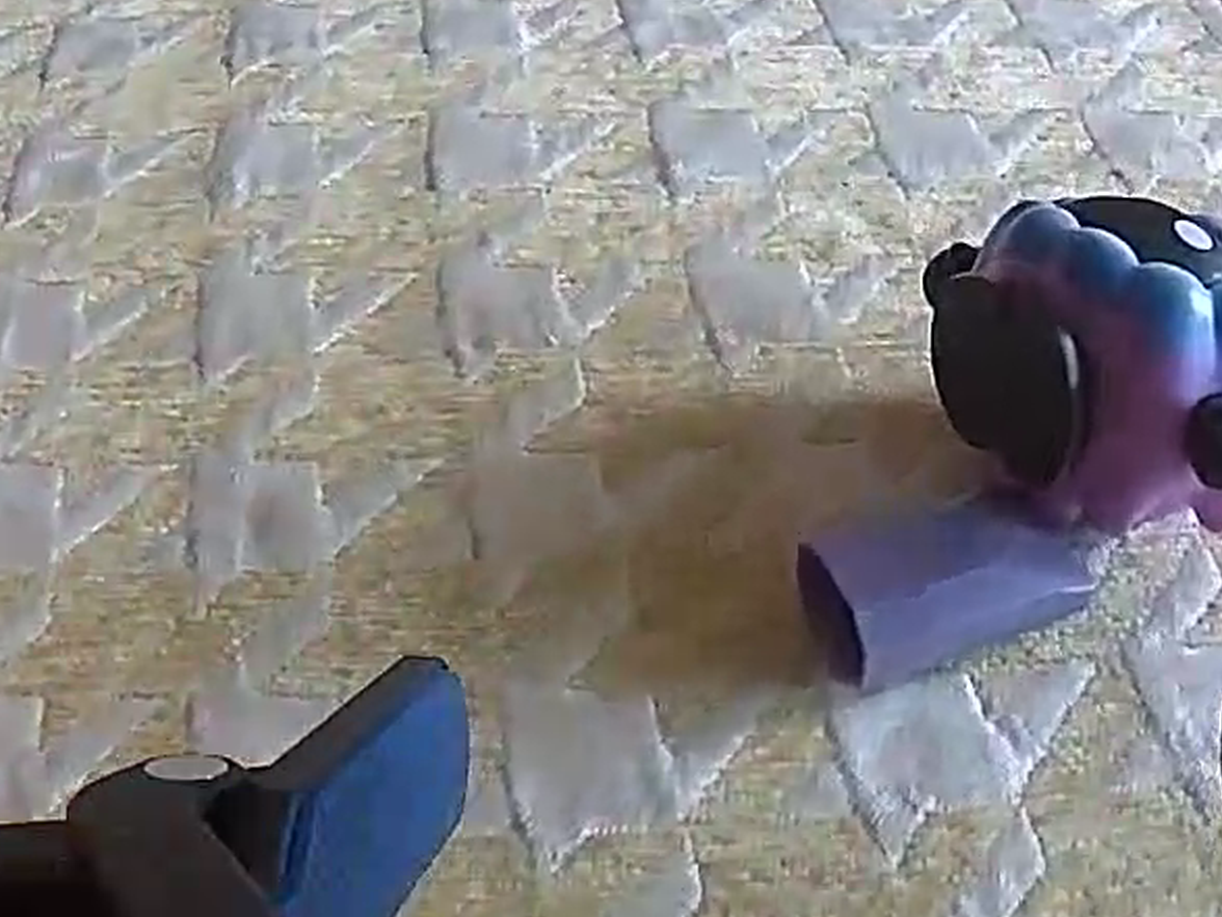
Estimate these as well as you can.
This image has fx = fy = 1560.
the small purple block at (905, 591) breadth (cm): 2.0
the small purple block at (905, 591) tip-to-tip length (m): 0.037
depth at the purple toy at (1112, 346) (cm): 20.0
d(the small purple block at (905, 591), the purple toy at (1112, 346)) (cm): 4.2
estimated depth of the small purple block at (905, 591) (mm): 201
